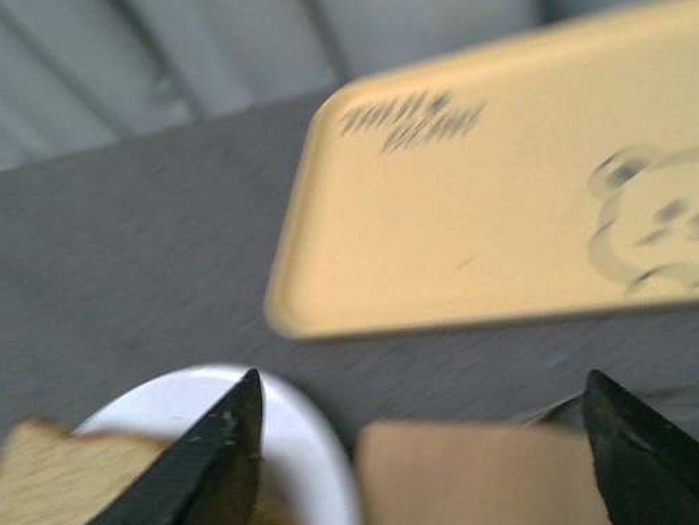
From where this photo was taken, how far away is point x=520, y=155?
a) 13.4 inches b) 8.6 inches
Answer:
a)
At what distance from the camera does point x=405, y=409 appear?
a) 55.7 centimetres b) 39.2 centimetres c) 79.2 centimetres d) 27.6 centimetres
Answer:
d)
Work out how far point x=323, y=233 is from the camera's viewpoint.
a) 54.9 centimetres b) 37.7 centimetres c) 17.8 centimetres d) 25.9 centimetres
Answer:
b)
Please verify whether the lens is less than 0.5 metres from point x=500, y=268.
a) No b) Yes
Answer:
b)
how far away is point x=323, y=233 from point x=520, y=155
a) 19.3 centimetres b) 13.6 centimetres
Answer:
b)
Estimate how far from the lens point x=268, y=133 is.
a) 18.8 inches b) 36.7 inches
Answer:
a)
